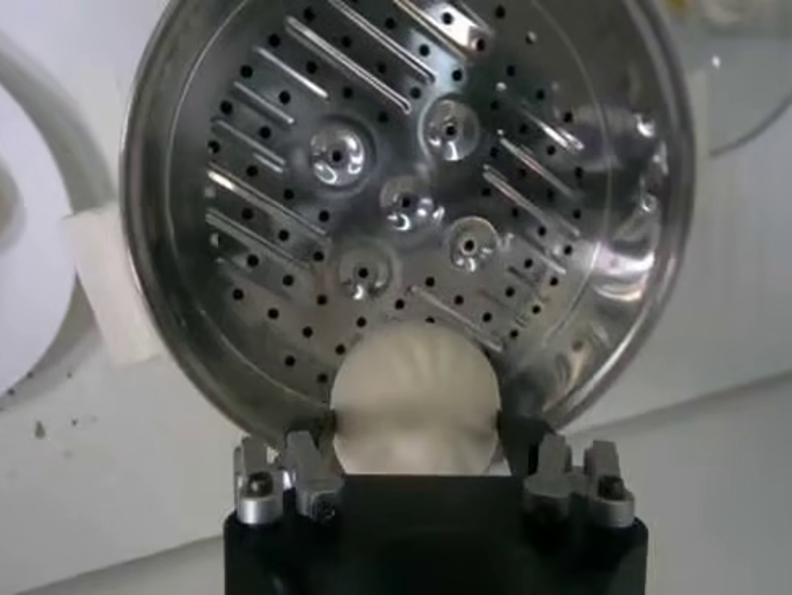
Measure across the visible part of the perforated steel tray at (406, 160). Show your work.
Real size ≈ 29.5 cm
Edges: (125, 220), (689, 220)
Apparent size = 689 - 125 = 564 px
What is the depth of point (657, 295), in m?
0.306
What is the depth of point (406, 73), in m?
0.313
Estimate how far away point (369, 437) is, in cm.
22.6
